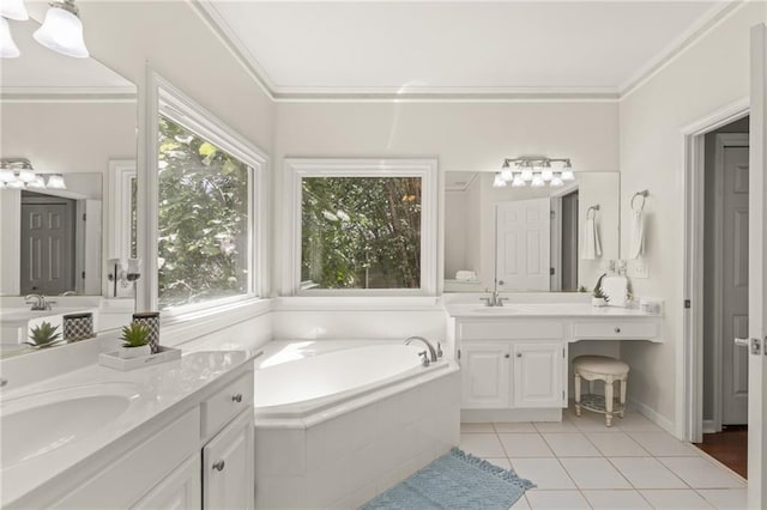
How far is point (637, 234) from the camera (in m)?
3.198
